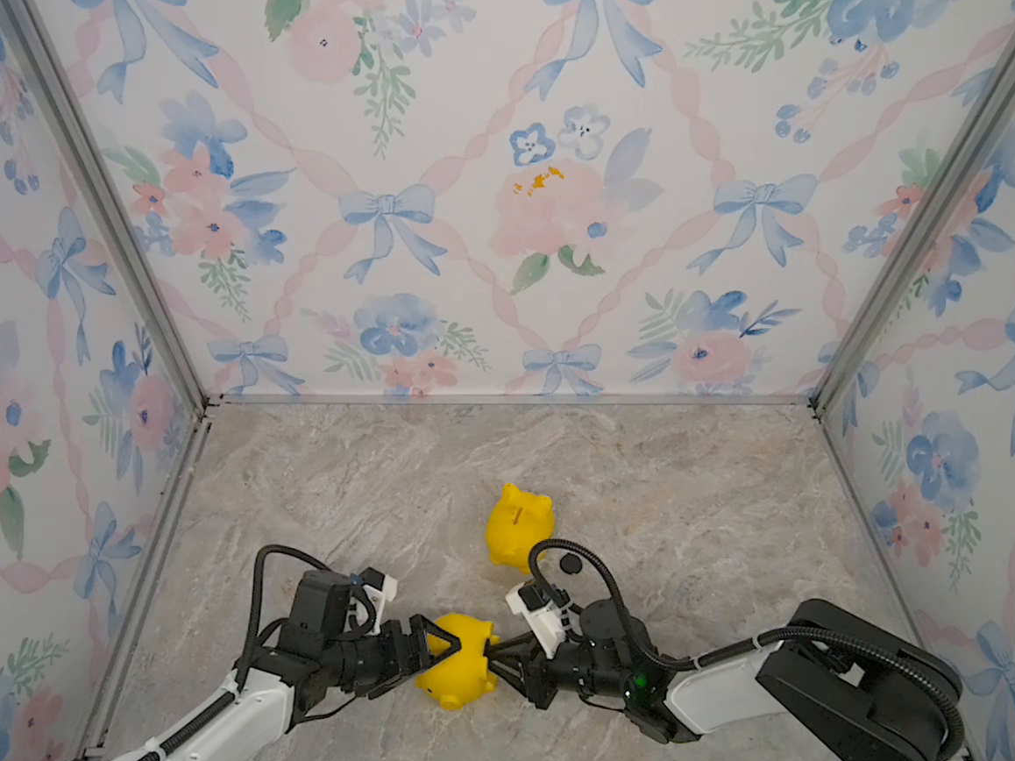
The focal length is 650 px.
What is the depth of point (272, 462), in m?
1.142
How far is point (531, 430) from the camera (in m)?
1.191
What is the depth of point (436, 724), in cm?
86.4
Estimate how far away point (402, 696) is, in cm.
88.5
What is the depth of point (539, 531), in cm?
96.7
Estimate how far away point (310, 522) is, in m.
1.064
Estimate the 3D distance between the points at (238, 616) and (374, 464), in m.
0.335
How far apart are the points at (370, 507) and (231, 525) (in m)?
0.224
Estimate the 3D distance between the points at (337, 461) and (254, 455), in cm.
14.8
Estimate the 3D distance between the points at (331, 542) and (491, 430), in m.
0.353
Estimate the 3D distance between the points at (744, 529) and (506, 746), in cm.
52.1
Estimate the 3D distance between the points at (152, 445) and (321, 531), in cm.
34.3
